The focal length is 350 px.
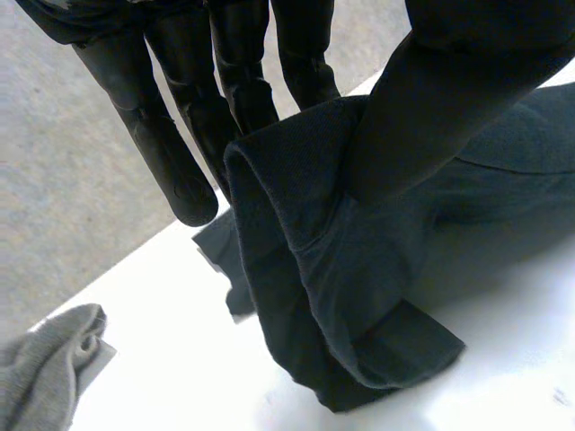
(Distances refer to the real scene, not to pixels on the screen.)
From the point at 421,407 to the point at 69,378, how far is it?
374 mm

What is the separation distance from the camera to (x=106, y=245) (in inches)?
26.50

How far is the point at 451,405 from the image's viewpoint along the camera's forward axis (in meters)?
0.209

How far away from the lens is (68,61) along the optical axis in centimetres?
58.5

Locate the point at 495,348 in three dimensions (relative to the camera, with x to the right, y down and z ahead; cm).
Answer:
(13.3, 8.4, 22.4)

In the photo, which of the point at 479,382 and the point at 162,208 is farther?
the point at 162,208

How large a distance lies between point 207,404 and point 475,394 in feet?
0.691

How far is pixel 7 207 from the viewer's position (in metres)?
0.582

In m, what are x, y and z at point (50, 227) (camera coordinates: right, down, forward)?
(-0.421, 0.016, 0.620)

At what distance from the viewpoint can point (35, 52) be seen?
56.1 centimetres

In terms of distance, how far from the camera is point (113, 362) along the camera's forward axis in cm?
41.7

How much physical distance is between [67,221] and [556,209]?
708 millimetres

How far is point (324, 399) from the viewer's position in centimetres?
23.2

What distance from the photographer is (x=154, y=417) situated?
31.7 centimetres

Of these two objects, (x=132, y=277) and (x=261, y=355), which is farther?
(x=132, y=277)

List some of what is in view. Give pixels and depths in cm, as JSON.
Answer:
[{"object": "towel", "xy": [36, 377], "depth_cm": 38.8}]

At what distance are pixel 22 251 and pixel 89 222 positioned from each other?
115mm

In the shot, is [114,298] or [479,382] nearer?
[479,382]
